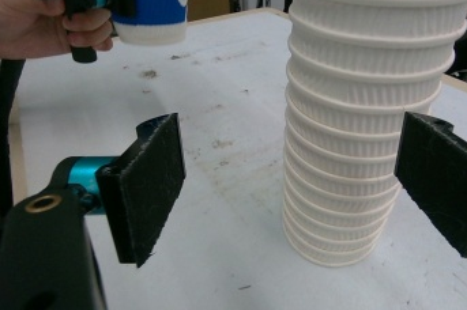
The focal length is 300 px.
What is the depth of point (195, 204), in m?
0.254
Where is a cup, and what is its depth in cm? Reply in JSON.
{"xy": [149, 4], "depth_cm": 22.6}
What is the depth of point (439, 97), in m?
0.394
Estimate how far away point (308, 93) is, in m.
0.139
